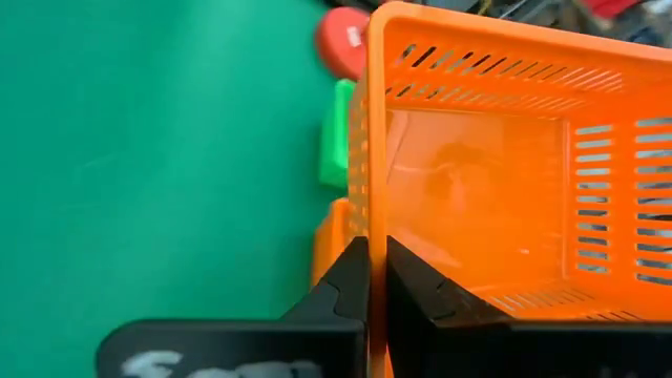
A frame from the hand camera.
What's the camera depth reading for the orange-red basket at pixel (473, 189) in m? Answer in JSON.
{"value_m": 0.172}
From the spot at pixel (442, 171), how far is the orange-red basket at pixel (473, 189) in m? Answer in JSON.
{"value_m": 0.019}
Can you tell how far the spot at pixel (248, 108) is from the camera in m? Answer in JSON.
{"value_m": 0.373}
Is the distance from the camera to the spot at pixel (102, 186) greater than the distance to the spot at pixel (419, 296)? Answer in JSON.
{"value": true}
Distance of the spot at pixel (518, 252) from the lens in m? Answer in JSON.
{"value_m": 0.176}
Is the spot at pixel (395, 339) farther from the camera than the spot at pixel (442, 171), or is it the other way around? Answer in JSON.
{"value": "spot at pixel (442, 171)"}
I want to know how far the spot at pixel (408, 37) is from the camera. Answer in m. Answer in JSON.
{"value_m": 0.100}
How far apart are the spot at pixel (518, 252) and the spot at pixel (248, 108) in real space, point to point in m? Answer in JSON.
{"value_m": 0.301}
